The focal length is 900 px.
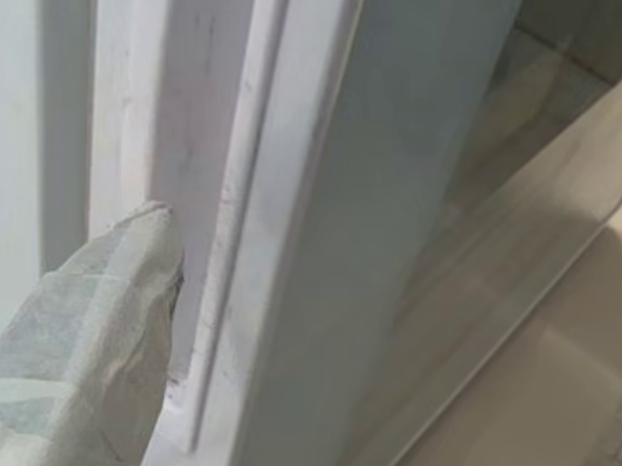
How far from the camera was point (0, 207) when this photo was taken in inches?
7.47

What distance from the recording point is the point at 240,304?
16.5 centimetres

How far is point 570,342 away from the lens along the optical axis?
47.3cm

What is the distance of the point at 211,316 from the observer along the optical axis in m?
0.17

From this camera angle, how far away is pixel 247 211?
0.15 meters

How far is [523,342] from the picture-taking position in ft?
1.52

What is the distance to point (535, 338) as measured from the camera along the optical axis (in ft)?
1.53
